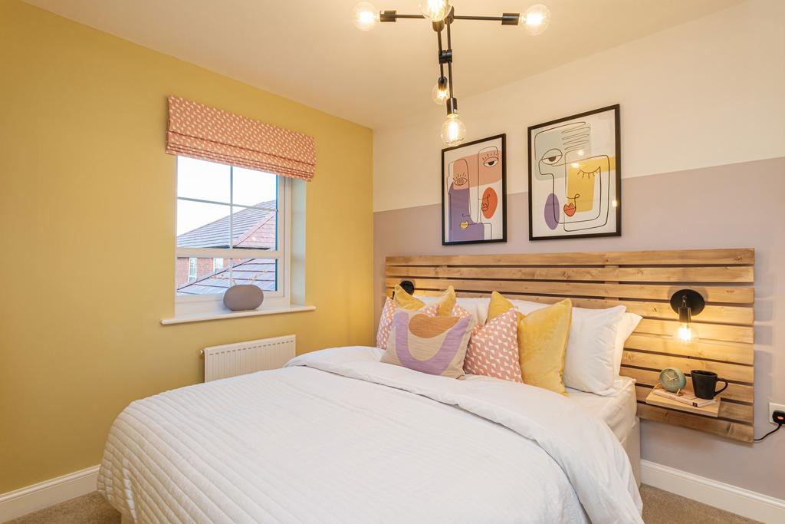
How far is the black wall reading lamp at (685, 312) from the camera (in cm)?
195.7
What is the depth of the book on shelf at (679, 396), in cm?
183.9
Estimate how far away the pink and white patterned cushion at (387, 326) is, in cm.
247.3
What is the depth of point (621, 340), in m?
2.074
